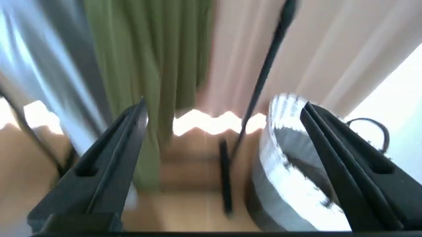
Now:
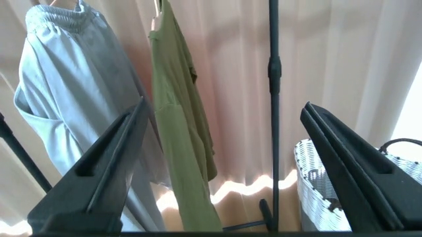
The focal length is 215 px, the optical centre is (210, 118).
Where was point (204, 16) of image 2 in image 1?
out of view
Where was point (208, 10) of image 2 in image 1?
out of view
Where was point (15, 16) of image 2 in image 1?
out of view
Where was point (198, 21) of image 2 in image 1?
out of view
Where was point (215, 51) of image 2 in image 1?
out of view
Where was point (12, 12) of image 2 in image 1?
out of view
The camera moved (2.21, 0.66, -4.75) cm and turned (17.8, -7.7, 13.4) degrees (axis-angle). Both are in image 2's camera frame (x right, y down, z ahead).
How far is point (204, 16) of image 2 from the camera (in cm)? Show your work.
In image 1: out of view, so can't triangulate
Estimated depth ≈ 70.0 cm
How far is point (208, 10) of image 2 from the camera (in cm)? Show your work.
In image 1: out of view, so can't triangulate
Estimated depth ≈ 69.2 cm
